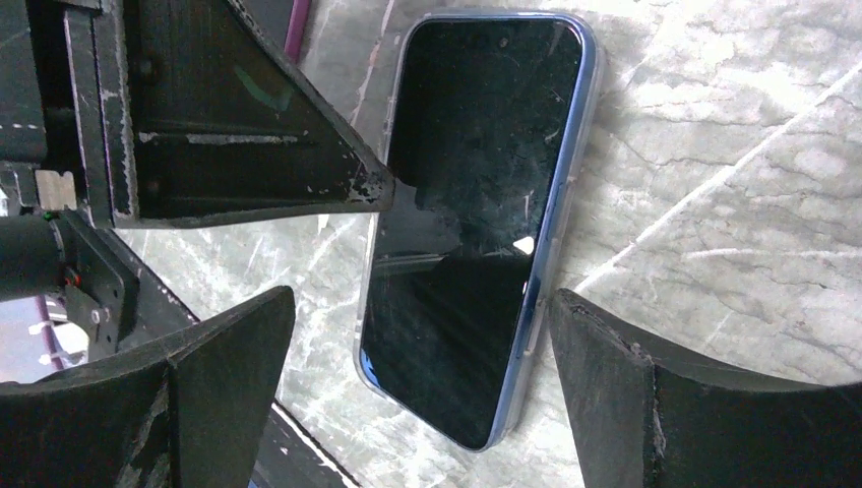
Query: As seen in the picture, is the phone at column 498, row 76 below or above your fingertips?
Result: Above.
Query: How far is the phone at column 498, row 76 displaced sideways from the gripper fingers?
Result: 1.0 in right.
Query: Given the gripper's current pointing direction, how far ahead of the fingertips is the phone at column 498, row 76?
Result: 1.9 in.
